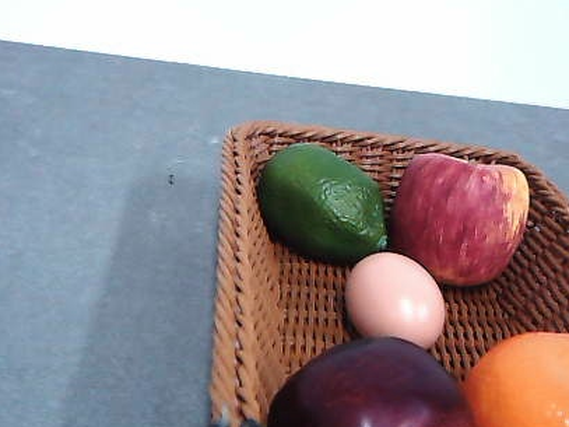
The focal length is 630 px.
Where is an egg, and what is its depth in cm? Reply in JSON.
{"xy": [394, 298], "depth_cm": 29.1}
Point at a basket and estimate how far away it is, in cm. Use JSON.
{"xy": [250, 304], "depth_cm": 24.9}
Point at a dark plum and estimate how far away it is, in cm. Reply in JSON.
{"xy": [373, 422], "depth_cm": 20.0}
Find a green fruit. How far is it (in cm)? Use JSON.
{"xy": [322, 202], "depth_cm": 34.8}
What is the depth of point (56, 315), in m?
0.325
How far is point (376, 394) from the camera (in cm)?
20.5
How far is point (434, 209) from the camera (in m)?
0.336
